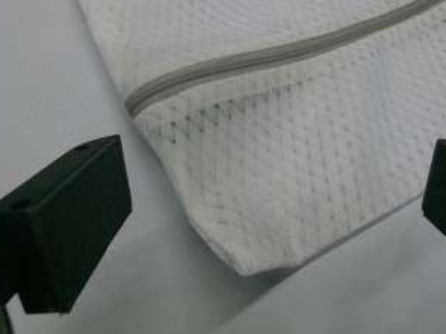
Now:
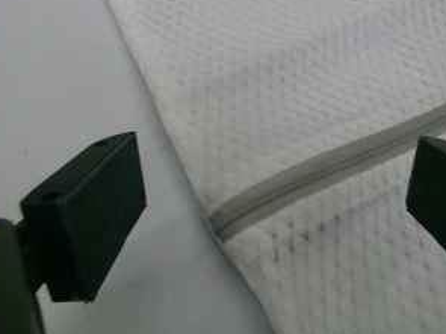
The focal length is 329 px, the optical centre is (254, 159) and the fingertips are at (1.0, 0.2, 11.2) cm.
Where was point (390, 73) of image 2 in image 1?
[297, 8]
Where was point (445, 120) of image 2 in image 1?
[338, 40]
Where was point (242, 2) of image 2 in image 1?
out of view
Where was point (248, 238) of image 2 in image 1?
[153, 110]
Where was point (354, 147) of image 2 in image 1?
[254, 54]
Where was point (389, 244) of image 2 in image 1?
[278, 126]
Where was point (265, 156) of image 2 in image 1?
[175, 56]
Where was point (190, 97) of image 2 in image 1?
[119, 18]
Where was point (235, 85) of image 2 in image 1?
[159, 11]
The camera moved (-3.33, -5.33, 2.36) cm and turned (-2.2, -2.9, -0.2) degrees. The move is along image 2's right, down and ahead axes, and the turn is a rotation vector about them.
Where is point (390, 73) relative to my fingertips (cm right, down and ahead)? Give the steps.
In image 1: (297, 8)
Lens distortion: small
Corrected for the turn = (297, 8) rotated by (2.2, 2.9, 0.2) degrees = (316, -9)
Disparity in y = -9 - 73 = -82 px
Pixels from centre = -9 - 159 = -168 px
Depth = (focal length × move down - pixels from centre × move ahead) / disparity = (329 × (-5.33) - (-168) × 2.36) / (-82) = (-1753.57 - (-396.48)) / (-82) = -1357.09 / (-82) = 16.5 cm
Right of the camera = (x - centre x) × depth / focal length = (390 - 254) × 16.5 / 329 = 6.8 cm
Down from the camera = (y - centre y) × depth / focal length = (73 - 159) × 16.5 / 329 = -4.3 cm
From the fingertips = (right, down, depth) - fingertips = (6.8, -4.3, 16.5) - (1.0, 0.2, 11.2) = (5.8, -4.5, 5.3) cm
If I closed now, would that point be between the fingertips? no
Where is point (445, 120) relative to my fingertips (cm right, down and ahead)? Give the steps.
In image 1: (338, 40)
Lens distortion: small
Corrected for the turn = (338, 40) rotated by (2.2, 2.9, 0.2) degrees = (358, 24)
Disparity in y = 24 - 120 = -96 px
Pixels from centre = 24 - 159 = -135 px
Depth = (focal length × move down - pixels from centre × move ahead) / disparity = (329 × (-5.33) - (-135) × 2.36) / (-96) = (-1753.57 - (-318.6)) / (-96) = -1434.97 / (-96) = 14.9 cm
Right of the camera = (x - centre x) × depth / focal length = (445 - 254) × 14.9 / 329 = 8.7 cm
Down from the camera = (y - centre y) × depth / focal length = (120 - 159) × 14.9 / 329 = -1.8 cm
From the fingertips = (right, down, depth) - fingertips = (8.7, -1.8, 14.9) - (1.0, 0.2, 11.2) = (7.7, -2.0, 3.7) cm
If I closed now, would that point be between the fingertips? no
